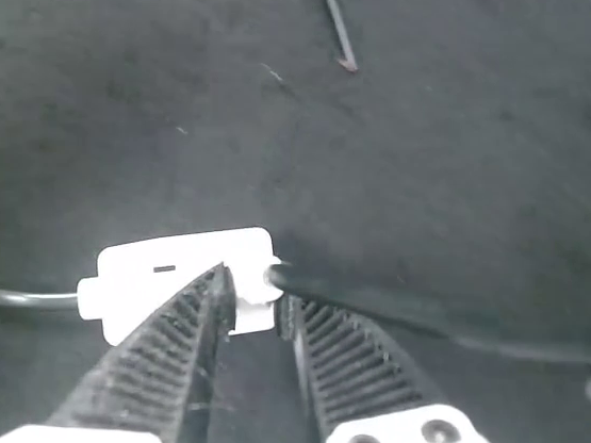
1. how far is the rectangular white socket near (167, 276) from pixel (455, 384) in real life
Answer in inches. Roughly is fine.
approximately 4 in
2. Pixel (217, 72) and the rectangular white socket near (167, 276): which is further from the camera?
pixel (217, 72)
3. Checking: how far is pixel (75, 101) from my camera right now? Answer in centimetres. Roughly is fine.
approximately 16 cm
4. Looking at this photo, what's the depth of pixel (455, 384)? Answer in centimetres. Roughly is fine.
approximately 16 cm
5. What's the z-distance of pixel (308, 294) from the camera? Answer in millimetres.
approximately 117 mm
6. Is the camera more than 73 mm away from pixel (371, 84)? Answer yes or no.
yes
